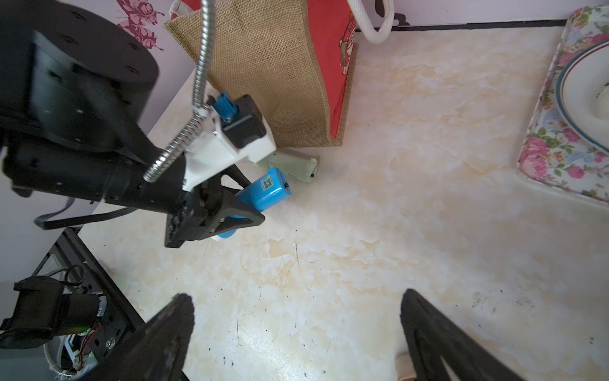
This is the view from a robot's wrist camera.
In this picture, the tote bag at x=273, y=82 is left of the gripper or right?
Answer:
Left.
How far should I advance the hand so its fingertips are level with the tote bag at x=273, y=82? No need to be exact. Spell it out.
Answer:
Eleven inches.
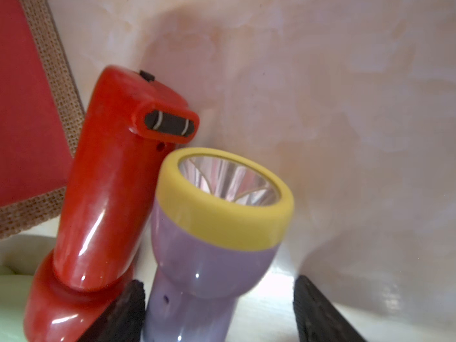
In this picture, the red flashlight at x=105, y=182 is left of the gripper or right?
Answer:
Left.
